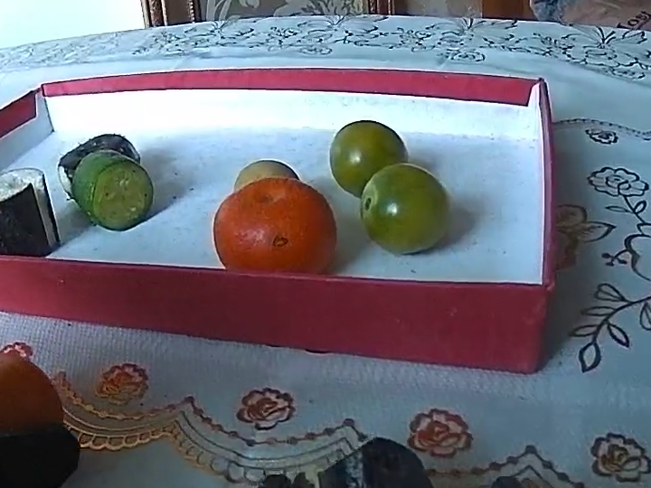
The real width of the green tomato at (402, 203) is roughly 3.3 centimeters.
Of the two, the green tomato at (402, 203) and the red-rimmed white tray, the farther is the green tomato.
